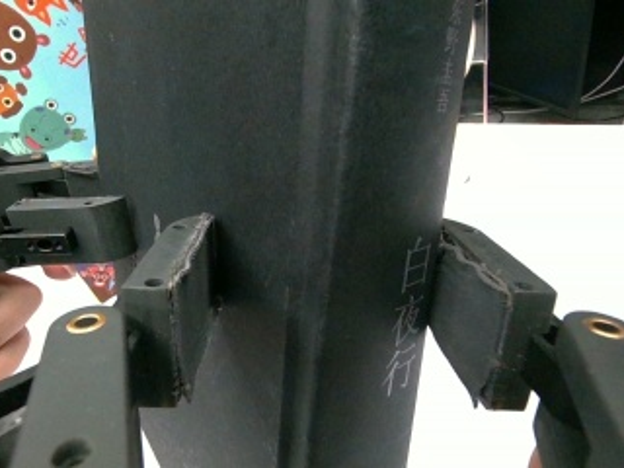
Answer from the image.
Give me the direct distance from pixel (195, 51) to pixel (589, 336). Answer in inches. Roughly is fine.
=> Roughly 4 inches.
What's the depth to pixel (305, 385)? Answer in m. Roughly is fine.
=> Looks like 0.08 metres.
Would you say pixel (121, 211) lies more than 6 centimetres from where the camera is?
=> yes
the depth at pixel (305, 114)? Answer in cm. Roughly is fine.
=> About 7 centimetres.
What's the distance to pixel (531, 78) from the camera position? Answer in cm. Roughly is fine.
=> Depth: 161 centimetres.
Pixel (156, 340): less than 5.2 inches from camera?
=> yes
